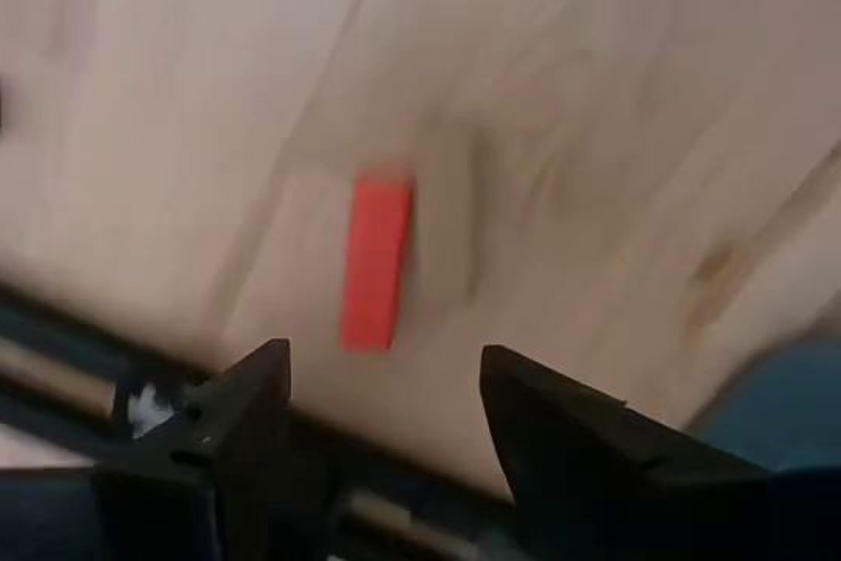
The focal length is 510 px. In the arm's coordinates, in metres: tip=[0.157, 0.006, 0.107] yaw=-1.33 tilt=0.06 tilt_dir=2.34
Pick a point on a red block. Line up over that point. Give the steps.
Red block: pixel (376, 281)
Spot straight below the gripper: (387, 240)
Error right in the picture ≈ -0.004 m
Error up in the picture ≈ -0.017 m
Picture right, in the arm's axes = (cos(yaw), sin(yaw)) = (cos(-1.33), sin(-1.33)) = (0.238, -0.971)
Picture up, in the arm's axes = (-sin(yaw), cos(yaw)) = (0.971, 0.238)
Move = error right * picture right + error up * picture up = -0.004 * (0.238, -0.971) + (-0.017) * (0.971, 0.238) = (-0.017, 0.000) m
New position = tip + move = (0.157, 0.006) + (-0.017, 0.000) = (0.140, 0.006) m
Distance to move = sqrt((-0.017)^2 + 0.000^2) = 0.017 m
Lined up already (within 0.02 m)? 0.017 < 0.02, so yes
